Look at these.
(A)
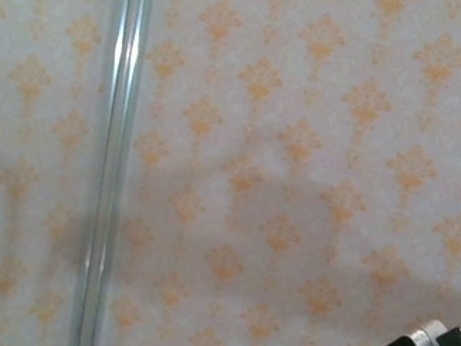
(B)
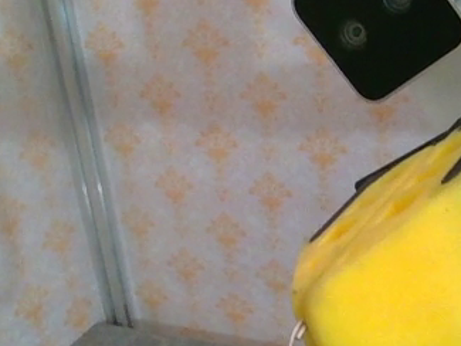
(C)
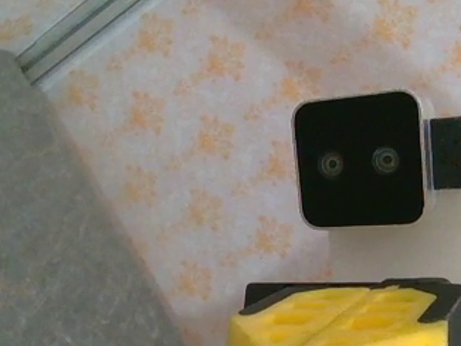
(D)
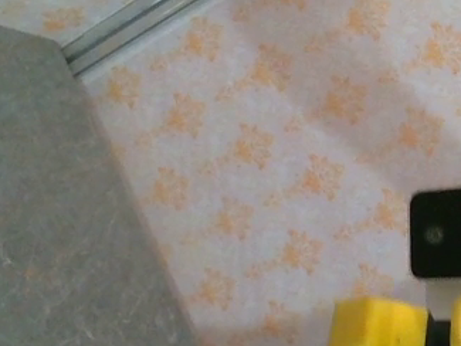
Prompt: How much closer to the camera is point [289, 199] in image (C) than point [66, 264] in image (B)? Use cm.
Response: 13.0

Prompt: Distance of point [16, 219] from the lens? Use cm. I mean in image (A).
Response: 71.9

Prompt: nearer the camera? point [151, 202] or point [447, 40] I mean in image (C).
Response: point [447, 40]

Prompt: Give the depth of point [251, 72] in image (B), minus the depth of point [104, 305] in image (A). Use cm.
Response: -17.2

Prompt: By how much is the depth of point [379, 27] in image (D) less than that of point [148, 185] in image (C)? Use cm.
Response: 11.4

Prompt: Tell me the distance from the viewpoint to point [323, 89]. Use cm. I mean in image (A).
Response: 67.7

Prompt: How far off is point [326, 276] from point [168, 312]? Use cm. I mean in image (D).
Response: 19.3

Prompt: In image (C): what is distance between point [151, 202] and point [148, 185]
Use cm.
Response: 2.2

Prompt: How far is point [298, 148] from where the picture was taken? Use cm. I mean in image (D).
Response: 66.6

